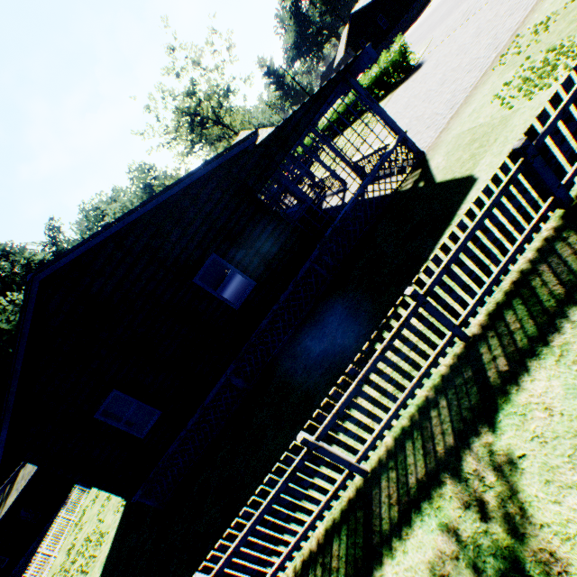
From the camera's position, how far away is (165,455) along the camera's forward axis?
9.20 metres

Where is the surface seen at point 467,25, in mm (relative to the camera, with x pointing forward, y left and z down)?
(14352, -8902, -13073)

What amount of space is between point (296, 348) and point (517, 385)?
5.87 m

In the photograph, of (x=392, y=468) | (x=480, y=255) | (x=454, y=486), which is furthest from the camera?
(x=480, y=255)

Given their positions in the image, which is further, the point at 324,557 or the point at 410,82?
the point at 410,82

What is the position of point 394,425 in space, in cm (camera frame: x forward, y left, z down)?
(443, -163, 211)

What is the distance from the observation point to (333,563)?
395cm

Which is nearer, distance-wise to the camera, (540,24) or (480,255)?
(480,255)

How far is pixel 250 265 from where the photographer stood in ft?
28.8

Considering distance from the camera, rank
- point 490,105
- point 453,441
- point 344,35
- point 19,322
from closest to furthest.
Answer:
point 453,441 → point 19,322 → point 490,105 → point 344,35

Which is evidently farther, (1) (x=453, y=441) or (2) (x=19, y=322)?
(2) (x=19, y=322)

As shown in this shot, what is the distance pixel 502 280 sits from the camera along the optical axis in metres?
4.39

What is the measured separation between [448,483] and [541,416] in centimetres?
128

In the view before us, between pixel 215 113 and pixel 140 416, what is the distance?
135 feet

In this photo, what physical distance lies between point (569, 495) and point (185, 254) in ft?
27.6

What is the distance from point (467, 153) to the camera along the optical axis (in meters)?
7.33

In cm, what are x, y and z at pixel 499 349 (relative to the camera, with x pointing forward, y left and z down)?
(383, -279, 81)

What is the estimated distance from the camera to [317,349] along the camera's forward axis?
7.64m

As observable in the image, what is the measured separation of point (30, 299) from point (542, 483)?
10044 mm

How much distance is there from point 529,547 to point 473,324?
8.50ft

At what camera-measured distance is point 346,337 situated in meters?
6.87

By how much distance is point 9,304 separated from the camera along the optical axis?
33.8 m

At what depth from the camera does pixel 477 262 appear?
414 cm
